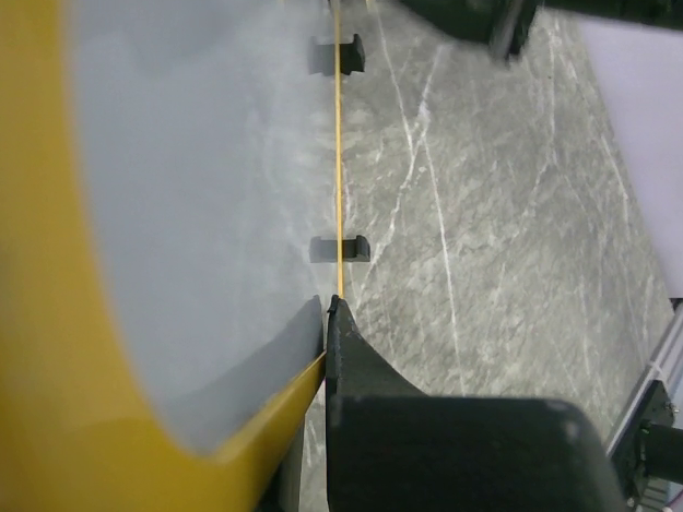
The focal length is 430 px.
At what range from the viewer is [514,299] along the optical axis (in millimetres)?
433

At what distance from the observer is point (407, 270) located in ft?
1.162

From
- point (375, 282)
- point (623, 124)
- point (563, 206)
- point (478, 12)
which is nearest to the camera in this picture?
point (478, 12)

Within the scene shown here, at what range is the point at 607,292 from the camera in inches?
21.56

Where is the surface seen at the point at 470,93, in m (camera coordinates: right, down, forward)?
(0.129, -0.163, 0.428)

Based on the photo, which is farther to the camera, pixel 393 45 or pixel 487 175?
pixel 487 175

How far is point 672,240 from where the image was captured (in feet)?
2.188

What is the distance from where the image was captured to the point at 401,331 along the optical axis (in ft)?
1.126

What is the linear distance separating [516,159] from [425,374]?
0.850ft

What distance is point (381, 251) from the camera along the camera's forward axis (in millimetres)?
341

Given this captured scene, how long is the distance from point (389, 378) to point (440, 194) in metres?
0.325

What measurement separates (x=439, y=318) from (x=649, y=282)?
451 millimetres

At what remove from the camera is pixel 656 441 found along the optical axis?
1.692ft

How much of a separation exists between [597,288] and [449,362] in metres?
0.285

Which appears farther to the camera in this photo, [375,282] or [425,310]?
[425,310]

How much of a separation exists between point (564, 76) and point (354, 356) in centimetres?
58.9

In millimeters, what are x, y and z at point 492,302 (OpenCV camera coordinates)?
(145, 45, 412)

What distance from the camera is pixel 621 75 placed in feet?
2.014

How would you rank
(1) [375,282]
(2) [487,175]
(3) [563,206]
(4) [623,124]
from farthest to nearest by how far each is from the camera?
(4) [623,124] > (3) [563,206] > (2) [487,175] > (1) [375,282]

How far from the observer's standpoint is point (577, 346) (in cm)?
49.4

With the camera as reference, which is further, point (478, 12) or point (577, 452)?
point (478, 12)

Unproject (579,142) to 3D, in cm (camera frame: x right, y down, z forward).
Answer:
(30.7, -14.6, 54.9)

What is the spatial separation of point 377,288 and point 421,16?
19.1cm
